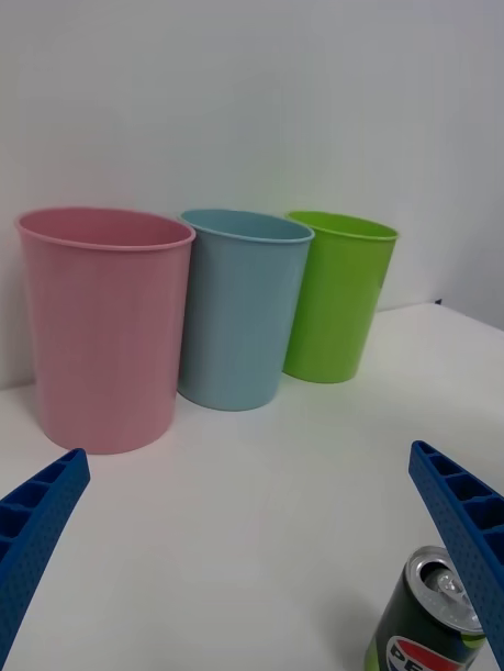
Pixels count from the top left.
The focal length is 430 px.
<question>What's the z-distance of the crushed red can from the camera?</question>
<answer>There isn't a crushed red can in this view.</answer>
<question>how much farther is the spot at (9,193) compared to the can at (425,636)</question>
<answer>0.202 m</answer>
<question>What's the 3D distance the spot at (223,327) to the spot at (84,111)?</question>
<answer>0.272 m</answer>
